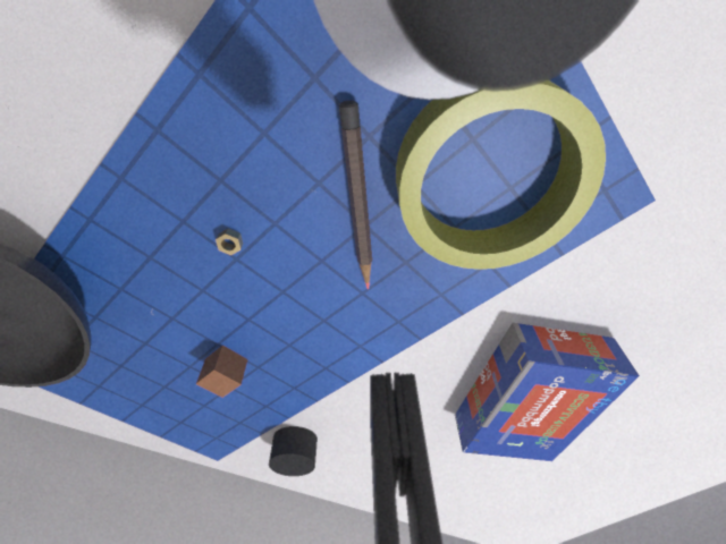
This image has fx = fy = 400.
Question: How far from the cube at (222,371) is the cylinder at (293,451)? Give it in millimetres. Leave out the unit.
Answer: 114

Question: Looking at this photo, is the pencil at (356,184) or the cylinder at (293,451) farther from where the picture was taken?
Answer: cylinder

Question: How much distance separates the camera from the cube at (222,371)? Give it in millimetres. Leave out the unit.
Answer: 282

